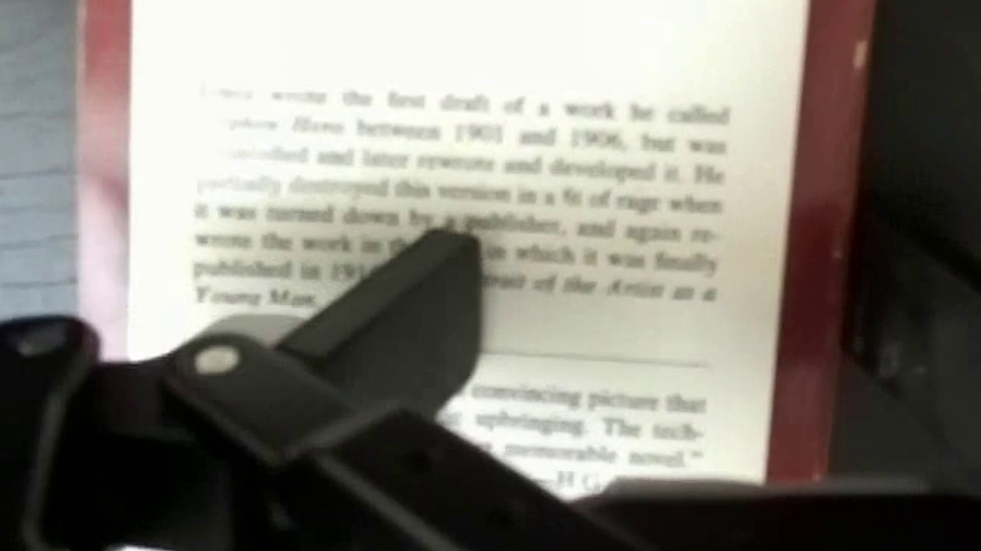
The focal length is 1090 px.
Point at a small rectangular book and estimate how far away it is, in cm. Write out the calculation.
Location: (491, 25)
Edges: (79, 128), (857, 169)
Size in the image = sqrt((857 - 79)^2 + (169 - 128)^2) = 779 px
Actual size: about 10.8 cm
Depth = focal length * actual size / size in the image = 1090 * 10.8 / 779 = 15.1 cm
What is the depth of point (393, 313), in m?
0.13
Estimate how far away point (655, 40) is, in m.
0.15
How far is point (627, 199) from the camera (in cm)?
15.2
